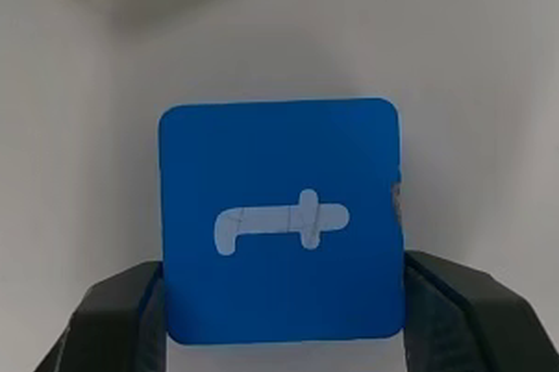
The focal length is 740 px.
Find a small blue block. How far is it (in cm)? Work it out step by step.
Location: (284, 250)
Edge pixels: (277, 102), (286, 340)
Size in pixels = sqrt((286 - 277)^2 + (340 - 102)^2) = 238 px
True size ≈ 3.0 cm
Depth = focal length * true size / size in pixels = 740 * 3.0 / 238 = 9.3 cm
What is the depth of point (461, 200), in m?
0.11
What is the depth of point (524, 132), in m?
0.11
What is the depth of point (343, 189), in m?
0.09
